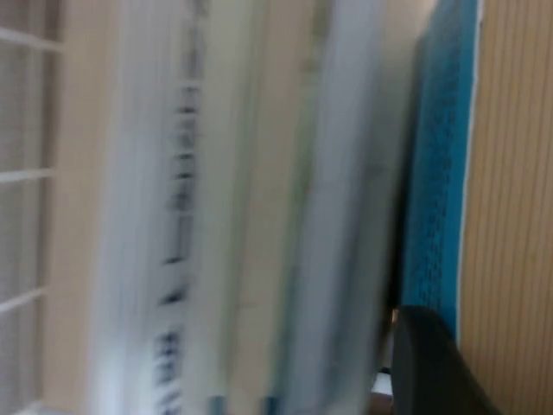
Estimate how far from the lens pixel [511, 386] is. In centimetres, please.
Answer:
9.8 cm or so.
What's the depth to pixel [297, 401], in centimetres?
Answer:
Around 15.4 cm.
Please compute the straight-line distance between pixel [436, 363] and pixel [297, 401]. In centimetres, please.
Answer:
Around 7.8 cm.
Compare pixel [528, 343] with pixel [359, 386]: which one is closer to the camera?
Answer:
Pixel [528, 343] is nearer the lens.
What's the 3D distance pixel [344, 382] to pixel [511, 386], in centimetres?
Answer:
The distance is about 6.3 cm.
